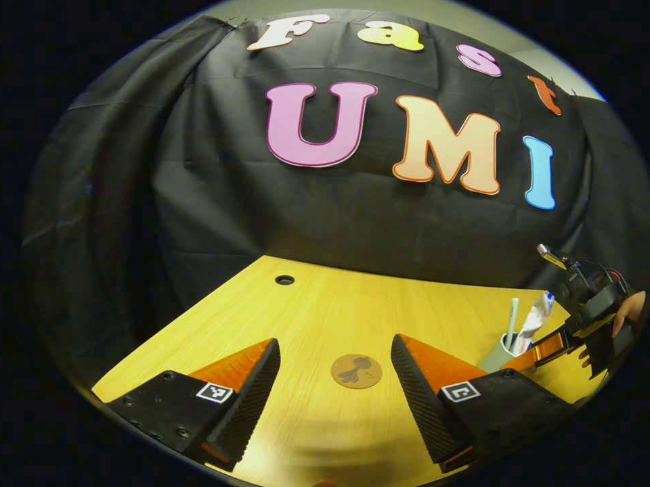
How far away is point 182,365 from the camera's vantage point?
233 mm

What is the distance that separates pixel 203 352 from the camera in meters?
0.276

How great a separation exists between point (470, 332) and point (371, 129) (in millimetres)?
627

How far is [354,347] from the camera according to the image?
13.62 inches

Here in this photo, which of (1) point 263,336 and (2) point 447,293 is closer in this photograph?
(1) point 263,336

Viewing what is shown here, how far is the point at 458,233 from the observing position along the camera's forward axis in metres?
0.558

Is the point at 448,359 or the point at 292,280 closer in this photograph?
the point at 448,359

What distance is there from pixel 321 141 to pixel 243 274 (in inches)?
18.33

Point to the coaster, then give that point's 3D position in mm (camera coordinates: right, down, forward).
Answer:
(356, 370), at (47, 231, 288)

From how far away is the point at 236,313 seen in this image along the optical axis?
40.4 centimetres

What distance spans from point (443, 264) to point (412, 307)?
0.723 ft

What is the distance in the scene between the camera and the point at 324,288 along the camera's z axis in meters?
0.552

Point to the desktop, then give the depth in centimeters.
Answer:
[324,304], 48.1 centimeters

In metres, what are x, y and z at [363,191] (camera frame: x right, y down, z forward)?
(0.105, -0.161, 0.568)

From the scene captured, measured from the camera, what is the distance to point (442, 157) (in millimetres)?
490

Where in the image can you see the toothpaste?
[534, 321]

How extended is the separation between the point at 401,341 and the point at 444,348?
326 millimetres

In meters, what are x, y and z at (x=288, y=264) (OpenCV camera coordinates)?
(-0.114, 0.073, 0.670)

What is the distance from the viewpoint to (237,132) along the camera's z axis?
54.1cm
